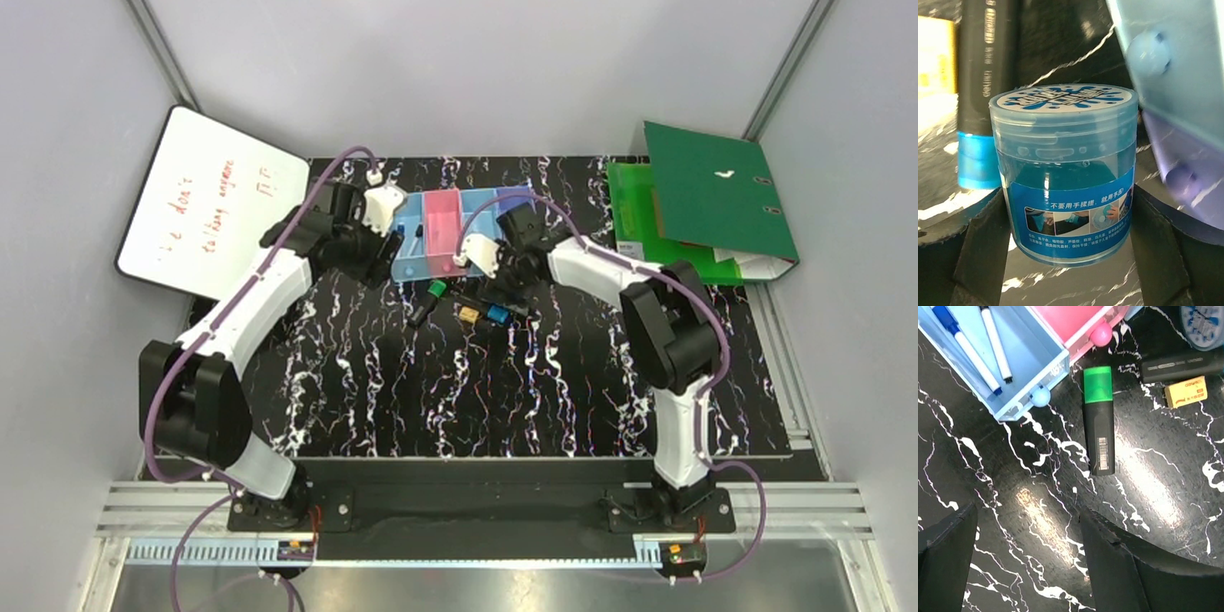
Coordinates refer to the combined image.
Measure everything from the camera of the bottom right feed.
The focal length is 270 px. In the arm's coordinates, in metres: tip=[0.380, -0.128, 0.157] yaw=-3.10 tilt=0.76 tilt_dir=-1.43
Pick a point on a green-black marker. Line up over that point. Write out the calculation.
Green-black marker: pixel (1099, 420)
Where the gripper would land: (1041, 479)
Gap right in the image: about 0.056 m
Gap up in the image: about 0.060 m
Image right, in the arm's axes = (cos(yaw), sin(yaw)) = (cos(-3.10), sin(-3.10)) = (-0.999, -0.042)
Image up, in the arm's axes = (-sin(yaw), cos(yaw)) = (0.042, -0.999)
Move = gap right * image right + gap up * image up = 0.056 * (-0.999, -0.042) + 0.060 * (0.042, -0.999) = (-0.053, -0.062) m
Target = tip + move = (0.380, -0.128) + (-0.053, -0.062) = (0.327, -0.190) m
Distance to move = sqrt((-0.053)^2 + (-0.062)^2) = 0.082 m
Lined up already (within 0.02 m)? 0.082 >= 0.02, so no
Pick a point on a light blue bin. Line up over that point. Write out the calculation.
Light blue bin: pixel (1042, 375)
Where the gripper would land: (1041, 479)
Gap right in the image: about 0.003 m
Gap up in the image: about 0.088 m
Image right, in the arm's axes = (cos(yaw), sin(yaw)) = (cos(-3.10), sin(-3.10)) = (-0.999, -0.042)
Image up, in the arm's axes = (-sin(yaw), cos(yaw)) = (0.042, -0.999)
Move = gap right * image right + gap up * image up = 0.003 * (-0.999, -0.042) + 0.088 * (0.042, -0.999) = (0.001, -0.088) m
Target = tip + move = (0.380, -0.128) + (0.001, -0.088) = (0.381, -0.216) m
Distance to move = sqrt(0.001^2 + (-0.088)^2) = 0.088 m
Lined up already (within 0.02 m)? 0.088 >= 0.02, so no
